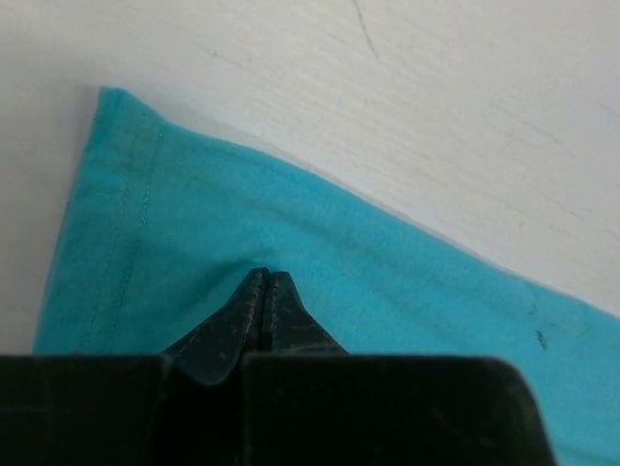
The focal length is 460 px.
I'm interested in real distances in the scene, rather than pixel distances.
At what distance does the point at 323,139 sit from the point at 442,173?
0.048m

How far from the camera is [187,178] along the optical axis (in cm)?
14.1

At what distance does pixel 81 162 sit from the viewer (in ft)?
0.427

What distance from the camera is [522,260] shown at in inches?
7.41

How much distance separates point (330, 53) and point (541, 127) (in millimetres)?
93

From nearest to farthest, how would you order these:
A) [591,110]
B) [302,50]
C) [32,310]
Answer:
1. [32,310]
2. [302,50]
3. [591,110]

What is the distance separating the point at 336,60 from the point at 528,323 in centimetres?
13.0

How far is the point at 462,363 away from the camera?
0.116ft

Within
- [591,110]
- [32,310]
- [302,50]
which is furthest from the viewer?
[591,110]

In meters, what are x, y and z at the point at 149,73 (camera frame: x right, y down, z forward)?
(-0.048, -0.048, 0.135)

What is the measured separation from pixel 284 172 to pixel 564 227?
12.3 centimetres

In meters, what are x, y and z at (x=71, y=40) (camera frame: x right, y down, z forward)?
(-0.068, -0.055, 0.127)

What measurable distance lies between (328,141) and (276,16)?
43 millimetres

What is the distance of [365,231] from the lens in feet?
0.529

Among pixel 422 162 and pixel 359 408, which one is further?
pixel 422 162

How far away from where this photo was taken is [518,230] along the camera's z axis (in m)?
0.186

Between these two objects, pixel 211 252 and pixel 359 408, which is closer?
pixel 359 408

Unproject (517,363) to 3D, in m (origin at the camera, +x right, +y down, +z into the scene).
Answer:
(0.085, 0.053, 0.192)

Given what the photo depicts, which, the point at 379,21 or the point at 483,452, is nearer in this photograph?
the point at 483,452

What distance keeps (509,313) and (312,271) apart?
8.6cm

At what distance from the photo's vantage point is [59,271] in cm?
13.1

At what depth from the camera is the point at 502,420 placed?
0.033 m

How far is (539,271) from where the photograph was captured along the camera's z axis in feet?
0.629
